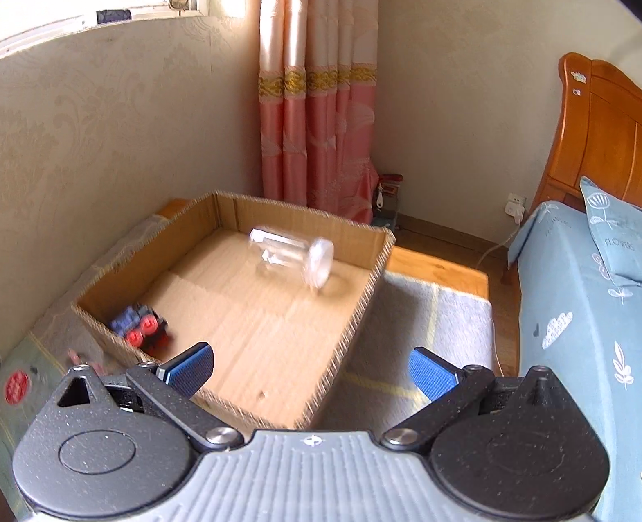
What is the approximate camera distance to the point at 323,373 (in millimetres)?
264

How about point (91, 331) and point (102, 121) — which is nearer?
point (91, 331)

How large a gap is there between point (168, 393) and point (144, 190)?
504 millimetres

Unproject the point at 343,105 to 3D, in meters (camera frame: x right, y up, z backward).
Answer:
(0.068, 0.446, -0.791)

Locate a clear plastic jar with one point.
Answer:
[292,258]

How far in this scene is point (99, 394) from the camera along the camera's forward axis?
61 millimetres

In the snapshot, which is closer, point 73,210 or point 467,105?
point 73,210

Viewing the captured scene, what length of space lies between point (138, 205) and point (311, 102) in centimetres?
45.9

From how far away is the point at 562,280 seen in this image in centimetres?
64.1

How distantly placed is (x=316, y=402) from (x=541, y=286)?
0.90 metres

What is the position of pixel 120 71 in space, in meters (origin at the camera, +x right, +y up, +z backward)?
(-0.301, 0.295, -0.323)

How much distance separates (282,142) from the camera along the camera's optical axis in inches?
27.13

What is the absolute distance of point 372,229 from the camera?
0.34 m

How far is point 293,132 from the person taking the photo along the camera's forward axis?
25.91 inches

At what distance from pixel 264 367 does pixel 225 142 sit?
0.55 metres

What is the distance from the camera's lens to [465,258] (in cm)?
128.2

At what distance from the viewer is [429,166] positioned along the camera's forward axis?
1228 mm

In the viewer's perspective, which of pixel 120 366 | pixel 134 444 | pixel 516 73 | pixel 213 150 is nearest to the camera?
pixel 134 444
